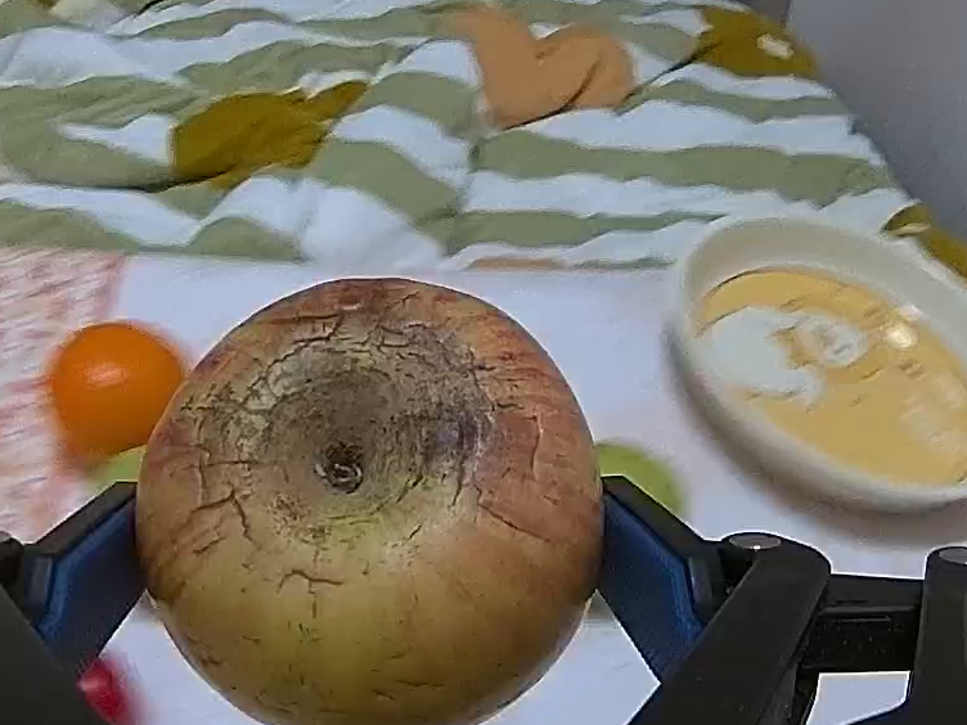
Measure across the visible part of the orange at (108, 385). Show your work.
True size ≈ 5.5 cm
Opposite edges: (69, 452), (142, 328)
Size in the image = √((142 - 69)² + (452 - 328)²) = 144 px
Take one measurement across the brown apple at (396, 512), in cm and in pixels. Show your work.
True size ≈ 6.3 cm
Opposite edges: (136, 512), (601, 512)
Size in the image = 601 - 136 = 465 px
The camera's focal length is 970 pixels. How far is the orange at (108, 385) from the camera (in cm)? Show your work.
Distance from the camera = focal length · true size / size in the image = 970 · 5.5 / 144 = 37.0 cm
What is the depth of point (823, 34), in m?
1.339
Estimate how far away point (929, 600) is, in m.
0.084
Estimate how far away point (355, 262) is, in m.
0.737
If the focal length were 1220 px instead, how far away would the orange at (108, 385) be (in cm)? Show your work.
Distance from the camera = focal length · true size / size in the image = 1220 · 5.5 / 144 = 46.6 cm
